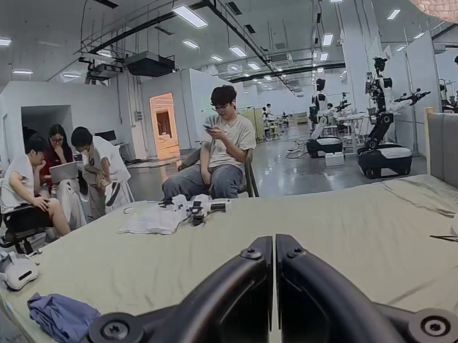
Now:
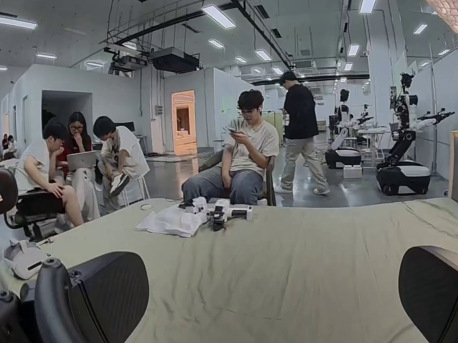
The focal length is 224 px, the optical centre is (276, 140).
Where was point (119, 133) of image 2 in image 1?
[94, 142]
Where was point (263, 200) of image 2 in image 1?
[244, 193]
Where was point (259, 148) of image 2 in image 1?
[236, 142]
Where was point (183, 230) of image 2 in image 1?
[163, 227]
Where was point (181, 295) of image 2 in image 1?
[162, 288]
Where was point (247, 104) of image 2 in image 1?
[220, 99]
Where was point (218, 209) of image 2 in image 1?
[197, 204]
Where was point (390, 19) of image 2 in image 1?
[362, 6]
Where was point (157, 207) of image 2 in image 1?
[139, 209]
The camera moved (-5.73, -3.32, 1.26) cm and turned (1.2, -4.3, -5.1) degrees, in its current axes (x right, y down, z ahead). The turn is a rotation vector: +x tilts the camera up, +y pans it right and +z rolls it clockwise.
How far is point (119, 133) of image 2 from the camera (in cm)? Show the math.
Same point in image 1: (94, 142)
Lens distortion: too large to triangulate
Depth by eye ≈ 192.2 cm
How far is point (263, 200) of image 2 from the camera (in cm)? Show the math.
Same point in image 1: (244, 193)
Lens distortion: small
Corrected for the turn = (244, 193) rotated by (-1.2, 4.3, 5.1) degrees = (256, 195)
Disparity in x = 256 - 263 = -7 px, too small to triangulate
Depth by eye ≈ 159.7 cm
